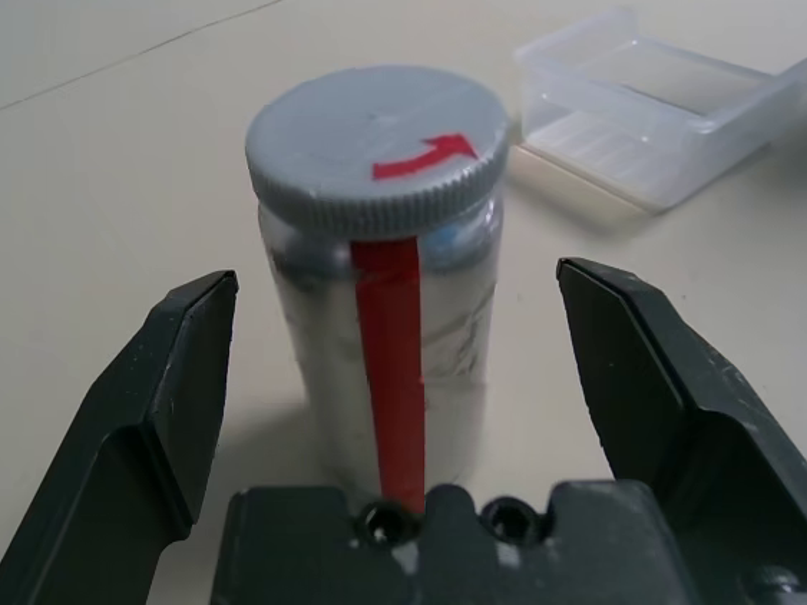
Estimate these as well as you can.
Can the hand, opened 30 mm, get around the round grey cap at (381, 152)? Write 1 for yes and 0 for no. 0
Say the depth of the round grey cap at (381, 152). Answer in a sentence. From where the picture was taken, the round grey cap at (381, 152) is about 97 mm away.
